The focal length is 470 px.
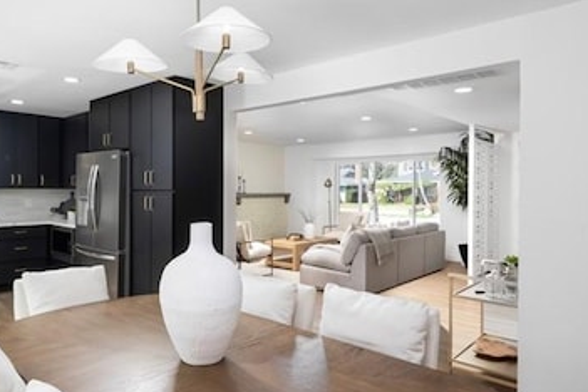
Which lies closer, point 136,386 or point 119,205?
point 136,386

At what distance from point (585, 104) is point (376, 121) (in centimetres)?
472

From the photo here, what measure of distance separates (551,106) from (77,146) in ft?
16.6

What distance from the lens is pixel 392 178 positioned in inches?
388

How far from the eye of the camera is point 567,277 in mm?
2695

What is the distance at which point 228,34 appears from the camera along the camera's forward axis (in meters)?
1.59

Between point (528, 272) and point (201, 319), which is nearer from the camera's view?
point (201, 319)

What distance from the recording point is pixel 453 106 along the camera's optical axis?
520 centimetres

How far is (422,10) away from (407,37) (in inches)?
17.2

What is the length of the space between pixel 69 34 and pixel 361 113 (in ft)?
14.3

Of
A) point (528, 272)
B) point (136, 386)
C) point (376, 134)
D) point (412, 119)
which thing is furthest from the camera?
point (376, 134)

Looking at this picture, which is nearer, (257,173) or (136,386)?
(136,386)

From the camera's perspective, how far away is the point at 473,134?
625cm

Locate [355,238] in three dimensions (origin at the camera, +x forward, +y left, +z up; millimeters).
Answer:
(5943, -724, -530)

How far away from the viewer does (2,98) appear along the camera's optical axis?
467cm

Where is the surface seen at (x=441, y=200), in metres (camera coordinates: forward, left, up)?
(9.13, -2.66, -0.08)

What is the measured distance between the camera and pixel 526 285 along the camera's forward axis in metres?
2.81

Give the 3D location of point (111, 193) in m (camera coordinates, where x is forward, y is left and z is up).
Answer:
(4.30, 1.77, 0.02)

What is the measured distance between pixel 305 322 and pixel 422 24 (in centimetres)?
185

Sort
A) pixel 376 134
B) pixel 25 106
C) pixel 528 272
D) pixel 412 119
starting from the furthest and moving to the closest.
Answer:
pixel 376 134 → pixel 412 119 → pixel 25 106 → pixel 528 272

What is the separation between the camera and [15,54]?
3.20m

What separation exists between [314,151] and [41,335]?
899 centimetres

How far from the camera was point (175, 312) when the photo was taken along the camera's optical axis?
1.48m
